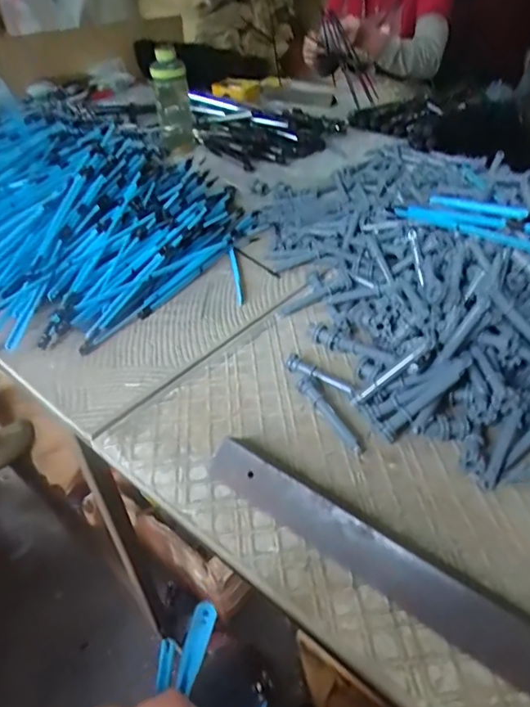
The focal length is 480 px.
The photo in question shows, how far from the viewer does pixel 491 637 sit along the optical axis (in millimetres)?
309

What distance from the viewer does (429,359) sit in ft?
1.519

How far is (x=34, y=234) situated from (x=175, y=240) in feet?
0.551

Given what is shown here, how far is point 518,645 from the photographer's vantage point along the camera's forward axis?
0.300 meters

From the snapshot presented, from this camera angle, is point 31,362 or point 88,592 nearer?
point 31,362

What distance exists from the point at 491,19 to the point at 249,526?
2.114 metres

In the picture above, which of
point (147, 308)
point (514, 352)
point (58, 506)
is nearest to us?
point (514, 352)

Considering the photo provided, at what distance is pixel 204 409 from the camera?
0.478 m

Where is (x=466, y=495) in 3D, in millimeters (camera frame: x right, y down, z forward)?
(166, 117, 396)

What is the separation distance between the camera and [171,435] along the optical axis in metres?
0.452

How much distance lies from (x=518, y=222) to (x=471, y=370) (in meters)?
0.209

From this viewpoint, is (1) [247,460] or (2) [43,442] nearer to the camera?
(1) [247,460]

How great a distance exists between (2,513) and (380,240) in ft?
3.867

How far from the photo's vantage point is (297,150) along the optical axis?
981 millimetres

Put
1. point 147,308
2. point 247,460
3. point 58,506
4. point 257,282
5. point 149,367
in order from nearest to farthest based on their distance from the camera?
point 247,460, point 149,367, point 147,308, point 257,282, point 58,506

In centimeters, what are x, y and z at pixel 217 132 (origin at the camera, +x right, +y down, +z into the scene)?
(-9.9, -46.4, 101.6)

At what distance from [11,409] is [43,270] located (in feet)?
2.823

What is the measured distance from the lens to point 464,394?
45.7 cm

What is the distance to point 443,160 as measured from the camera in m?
0.909

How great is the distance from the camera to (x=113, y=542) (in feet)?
3.526

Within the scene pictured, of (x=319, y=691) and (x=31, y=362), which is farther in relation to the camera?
(x=319, y=691)

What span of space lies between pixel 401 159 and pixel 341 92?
615mm

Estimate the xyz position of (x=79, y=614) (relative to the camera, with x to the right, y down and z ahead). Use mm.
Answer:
(-402, 565, 1047)
